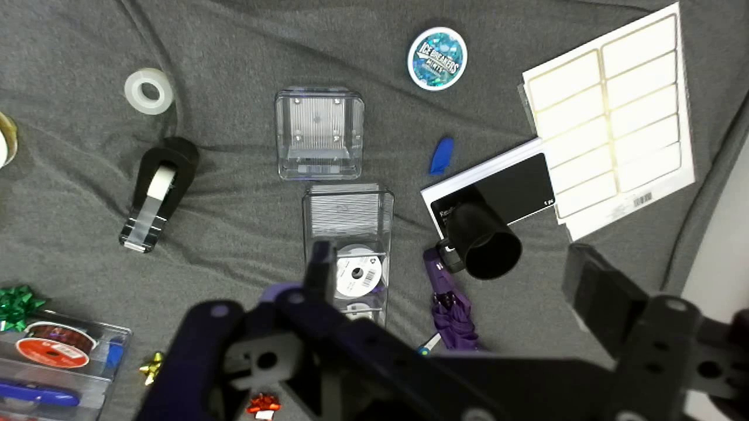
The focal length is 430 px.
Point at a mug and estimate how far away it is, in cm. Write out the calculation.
Location: (482, 231)
Edges: (452, 208), (507, 272)
Span in the image = sqrt((507 - 452)^2 + (272 - 208)^2) = 84 px
Actual span ≈ 12.4 cm
Depth = focal length * actual span / span in the image = 430 * 12.4 / 84 = 63.5 cm
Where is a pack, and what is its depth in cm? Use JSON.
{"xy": [514, 181], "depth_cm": 68.1}
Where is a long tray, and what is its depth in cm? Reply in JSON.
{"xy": [346, 216], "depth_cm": 67.1}
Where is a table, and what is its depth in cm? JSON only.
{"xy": [245, 52], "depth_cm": 53.8}
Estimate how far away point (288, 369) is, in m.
0.116
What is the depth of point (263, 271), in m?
0.707
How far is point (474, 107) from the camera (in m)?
0.618
